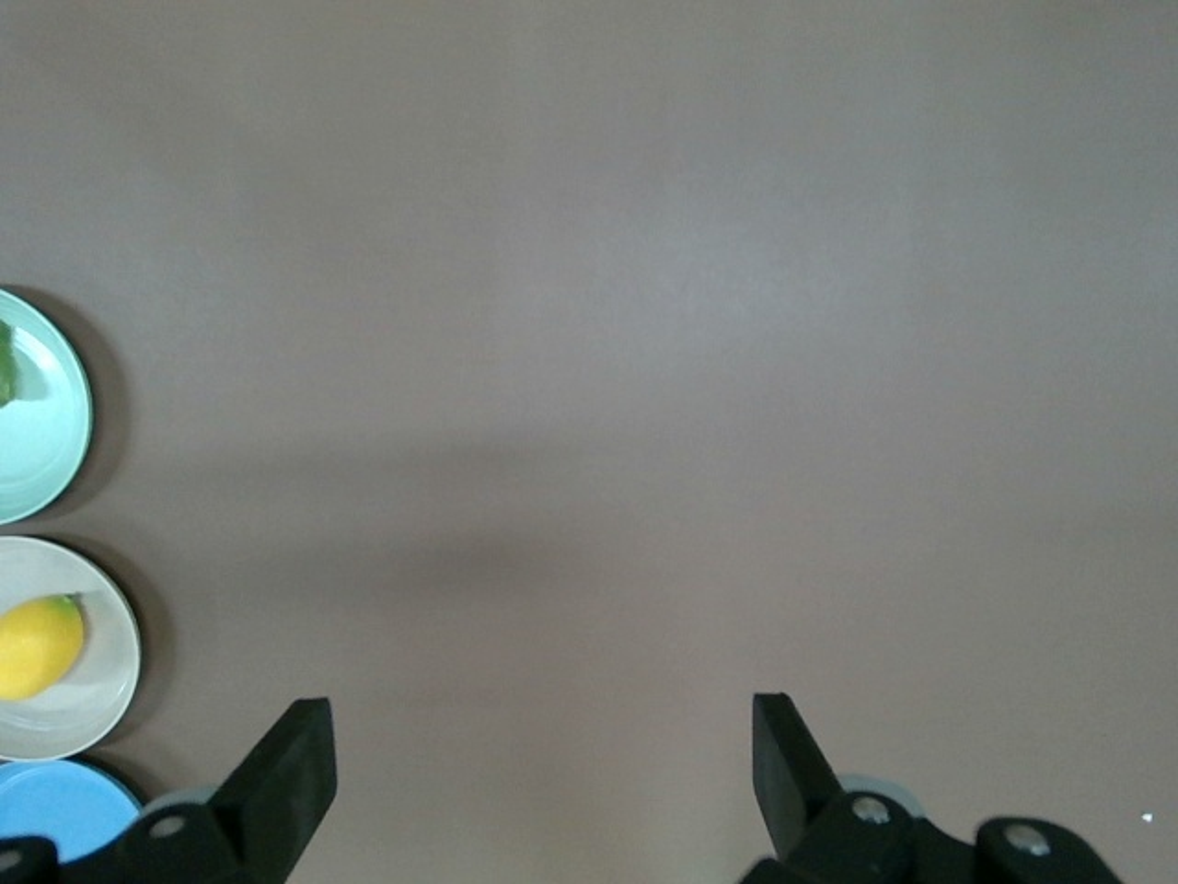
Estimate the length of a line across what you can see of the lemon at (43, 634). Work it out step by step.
True size: about 7.4 cm
Opposite edges: (43, 597), (43, 691)
Apparent size = 691 - 597 = 94 px
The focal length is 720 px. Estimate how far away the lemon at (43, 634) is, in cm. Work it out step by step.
Depth = focal length * true size / apparent size = 720 * 7.4 / 94 = 56.7 cm
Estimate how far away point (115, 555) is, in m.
0.601
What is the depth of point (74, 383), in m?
0.561
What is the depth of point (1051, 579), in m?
0.607
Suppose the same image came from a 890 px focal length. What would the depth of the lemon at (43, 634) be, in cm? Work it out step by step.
Depth = focal length * true size / apparent size = 890 * 7.4 / 94 = 70.1 cm
